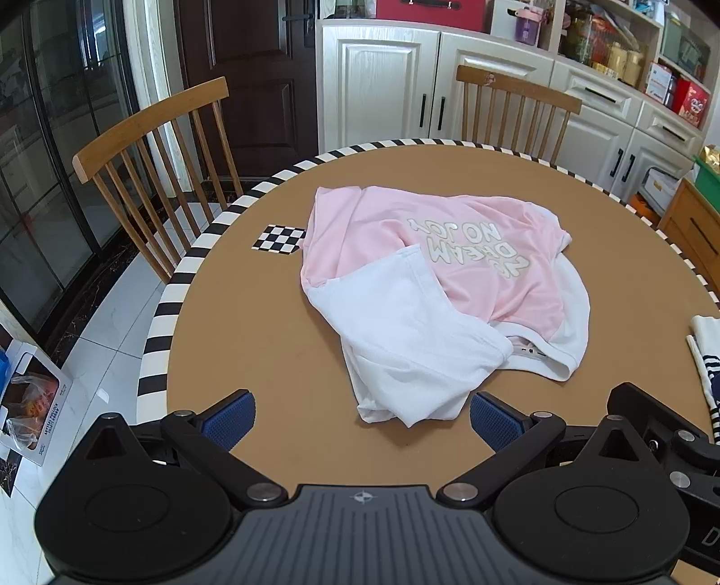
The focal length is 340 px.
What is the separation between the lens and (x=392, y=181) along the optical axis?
509 mm

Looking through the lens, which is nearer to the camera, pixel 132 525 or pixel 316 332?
pixel 132 525

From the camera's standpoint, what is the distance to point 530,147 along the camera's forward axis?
98.5 centimetres

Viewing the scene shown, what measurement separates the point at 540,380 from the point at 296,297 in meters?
0.253

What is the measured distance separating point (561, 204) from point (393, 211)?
1.106 ft

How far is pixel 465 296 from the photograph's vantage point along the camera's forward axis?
0.337m

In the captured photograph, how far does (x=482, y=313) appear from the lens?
32.4 cm

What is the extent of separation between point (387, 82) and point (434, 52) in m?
0.204

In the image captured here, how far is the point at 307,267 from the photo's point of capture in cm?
35.0

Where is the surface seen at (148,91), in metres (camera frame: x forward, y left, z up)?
(1.334, 1.271, 1.284)

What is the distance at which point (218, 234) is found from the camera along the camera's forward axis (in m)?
0.398

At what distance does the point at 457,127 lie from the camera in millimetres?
1080

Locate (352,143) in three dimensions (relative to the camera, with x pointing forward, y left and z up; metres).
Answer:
(1.204, 0.058, 0.655)

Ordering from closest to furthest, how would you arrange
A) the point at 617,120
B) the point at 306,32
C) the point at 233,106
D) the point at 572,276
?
the point at 572,276 < the point at 617,120 < the point at 306,32 < the point at 233,106

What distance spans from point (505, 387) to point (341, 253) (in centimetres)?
22.0

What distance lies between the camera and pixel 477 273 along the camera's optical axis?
36.2 cm

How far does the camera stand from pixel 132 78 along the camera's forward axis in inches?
48.92

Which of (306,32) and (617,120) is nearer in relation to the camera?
(617,120)

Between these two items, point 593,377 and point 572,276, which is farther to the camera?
point 572,276

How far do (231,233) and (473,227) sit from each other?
312 millimetres

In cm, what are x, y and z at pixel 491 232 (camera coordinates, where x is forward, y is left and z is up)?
(41.4, -16.2, 10.4)

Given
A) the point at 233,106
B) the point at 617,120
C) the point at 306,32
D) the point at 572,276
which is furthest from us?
the point at 233,106

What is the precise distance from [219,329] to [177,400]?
8.2cm
